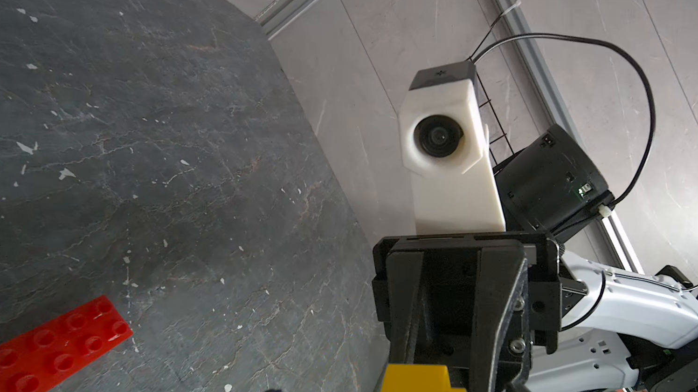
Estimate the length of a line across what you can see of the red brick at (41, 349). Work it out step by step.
True size ~ 3.1 cm
Edges: (30, 331), (61, 382)
Size in the image = sqrt((61 - 30)**2 + (382 - 331)**2) = 60 px
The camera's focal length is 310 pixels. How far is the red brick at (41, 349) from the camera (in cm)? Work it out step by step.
Depth = focal length * true size / size in the image = 310 * 3.1 / 60 = 16.0 cm
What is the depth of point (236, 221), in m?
0.374
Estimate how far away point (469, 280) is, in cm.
15.4
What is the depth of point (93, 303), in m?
0.201
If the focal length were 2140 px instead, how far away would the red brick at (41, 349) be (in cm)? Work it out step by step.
Depth = focal length * true size / size in the image = 2140 * 3.1 / 60 = 110.6 cm
